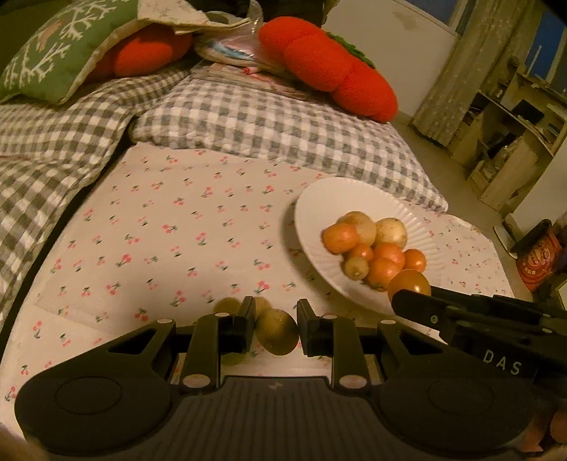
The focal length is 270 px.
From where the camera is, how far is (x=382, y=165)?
0.452 metres

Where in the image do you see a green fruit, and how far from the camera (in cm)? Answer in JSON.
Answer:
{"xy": [277, 331], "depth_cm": 13.3}

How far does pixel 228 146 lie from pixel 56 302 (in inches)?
13.07

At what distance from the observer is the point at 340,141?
0.436 metres

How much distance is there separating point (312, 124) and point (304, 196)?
182 millimetres

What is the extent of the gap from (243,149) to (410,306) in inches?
13.68

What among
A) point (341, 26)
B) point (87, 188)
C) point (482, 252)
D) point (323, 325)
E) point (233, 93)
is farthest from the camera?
point (341, 26)

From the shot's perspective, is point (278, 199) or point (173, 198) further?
point (278, 199)

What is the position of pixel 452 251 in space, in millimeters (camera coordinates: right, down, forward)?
(318, 36, 426)

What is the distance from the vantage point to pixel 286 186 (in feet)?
1.298

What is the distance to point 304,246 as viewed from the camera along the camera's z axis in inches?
10.53

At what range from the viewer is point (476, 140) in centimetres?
180.9

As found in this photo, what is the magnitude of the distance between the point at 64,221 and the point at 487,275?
2.363ft

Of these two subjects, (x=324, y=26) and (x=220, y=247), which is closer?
(x=220, y=247)

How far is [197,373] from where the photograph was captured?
6.1 cm

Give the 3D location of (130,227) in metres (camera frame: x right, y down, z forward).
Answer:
(-0.181, -0.006, 0.278)

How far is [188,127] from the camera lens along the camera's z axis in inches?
14.84

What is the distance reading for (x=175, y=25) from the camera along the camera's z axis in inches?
14.83
